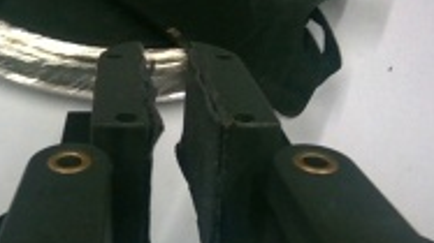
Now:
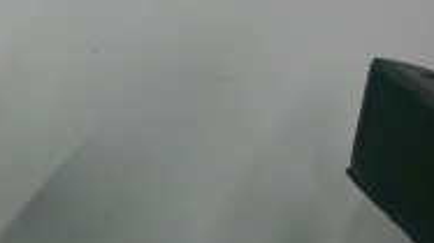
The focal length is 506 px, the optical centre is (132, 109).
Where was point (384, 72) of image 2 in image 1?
on the gripper
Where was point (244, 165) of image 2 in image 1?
out of view
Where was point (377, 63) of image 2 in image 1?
on the gripper
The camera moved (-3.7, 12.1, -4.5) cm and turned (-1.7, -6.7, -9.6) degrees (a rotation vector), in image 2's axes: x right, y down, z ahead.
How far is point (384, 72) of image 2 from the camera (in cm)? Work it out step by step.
Same point in image 1: it moves with the camera, so can't triangulate
Estimated depth ≈ 9.1 cm
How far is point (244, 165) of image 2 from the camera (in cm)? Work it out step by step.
Same point in image 1: out of view, so can't triangulate
Estimated depth ≈ 12.1 cm
